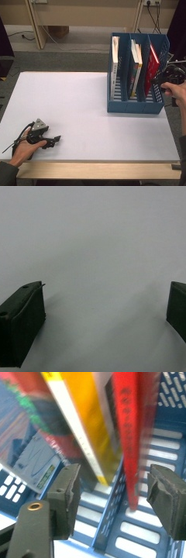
Tell me if the yellow-spined book at (86, 421) is farther away than the spot at pixel (159, 443). Return a boolean.
False
Tell me if the spot at pixel (1, 435) is farther away than the spot at pixel (178, 534). Return a boolean.
True
Tell me if the spot at pixel (108, 439) is farther away than the spot at pixel (171, 455). Return a boolean.
False
How far would I have to move to get from the spot at pixel (108, 439) to the yellow-spined book at (86, 421) in a straight line?
0.071 m.
I'm checking: the spot at pixel (99, 489) further than 0.5 m from the camera? Return a boolean.
False
Tell me the distance from the viewpoint to the spot at pixel (171, 396).
0.266 m.
Length of the straight line joining the spot at pixel (178, 534) and the spot at pixel (159, 443)?
0.261 m.
